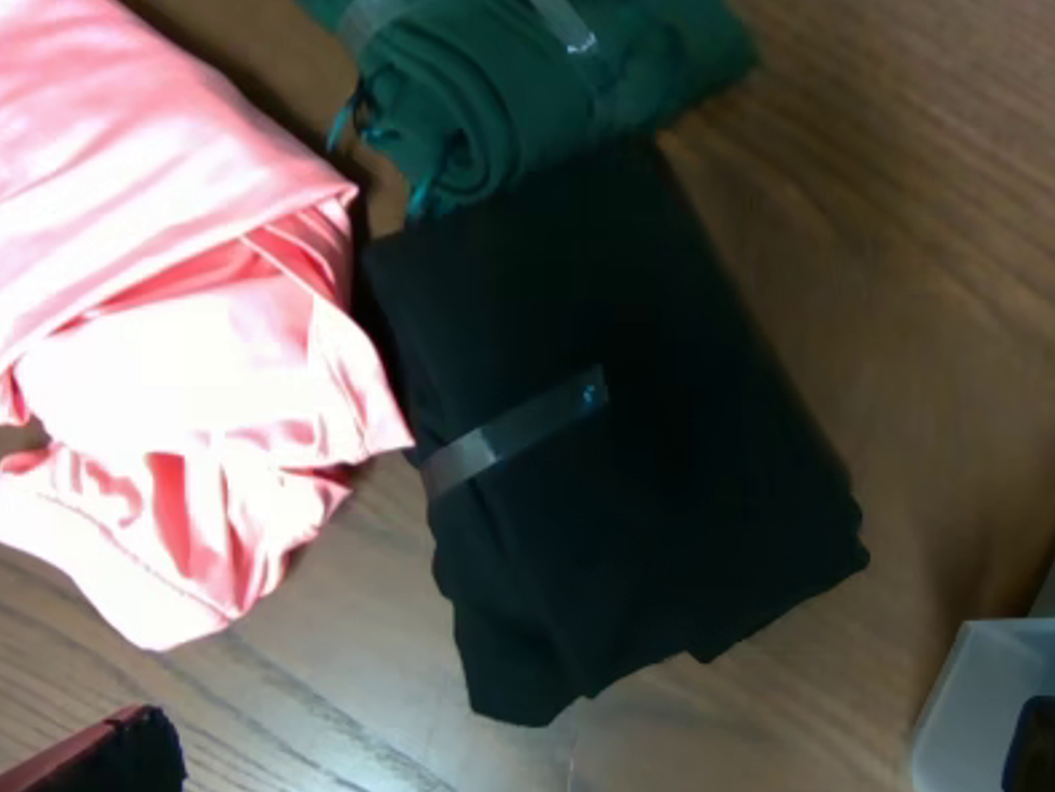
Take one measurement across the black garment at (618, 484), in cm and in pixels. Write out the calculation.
True span ≈ 16.1 cm
Endpoints: (507, 193), (681, 650)
Span in pixels = √((681 − 507)² + (650 − 193)²) = 489 px
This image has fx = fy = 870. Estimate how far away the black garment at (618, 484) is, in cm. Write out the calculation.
Depth = focal length × true span / span in pixels = 870 × 16.1 / 489 = 28.6 cm
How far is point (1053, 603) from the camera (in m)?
0.318
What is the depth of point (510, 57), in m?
0.292
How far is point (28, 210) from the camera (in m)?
0.270
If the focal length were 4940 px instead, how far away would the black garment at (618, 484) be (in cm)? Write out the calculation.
Depth = focal length × true span / span in pixels = 4940 × 16.1 / 489 = 162.6 cm
